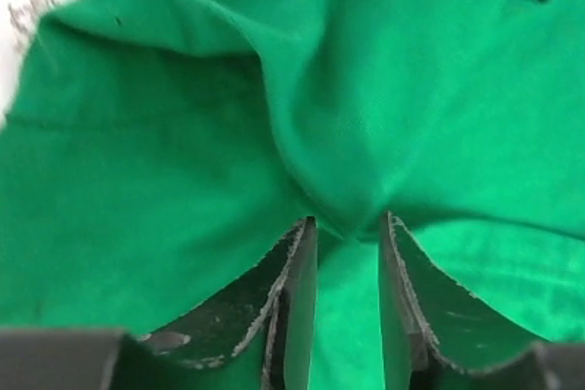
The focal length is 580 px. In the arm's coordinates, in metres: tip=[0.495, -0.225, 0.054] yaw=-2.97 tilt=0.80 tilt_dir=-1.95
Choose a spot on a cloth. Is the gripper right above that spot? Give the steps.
Cloth: pixel (566, 84)
Where the gripper would land: (317, 215)
Error right in the image ≈ 0.120 m
Error up in the image ≈ 0.029 m
Image right, in the arm's axes = (cos(yaw), sin(yaw)) = (cos(-2.97), sin(-2.97)) = (-0.985, -0.171)
Image up, in the arm's axes = (-sin(yaw), cos(yaw)) = (0.171, -0.985)
Move = error right × image right + error up × image up = 0.120 × (-0.985, -0.171) + 0.029 × (0.171, -0.985) = (-0.113, -0.049) m
New position = tip + move = (0.495, -0.225) + (-0.113, -0.049) = (0.382, -0.274) m
Length of the move = √((-0.113)² + (-0.049)²) = 0.123 m
Lined up (within 0.02 m)? 0.123 ≥ 0.02, so no
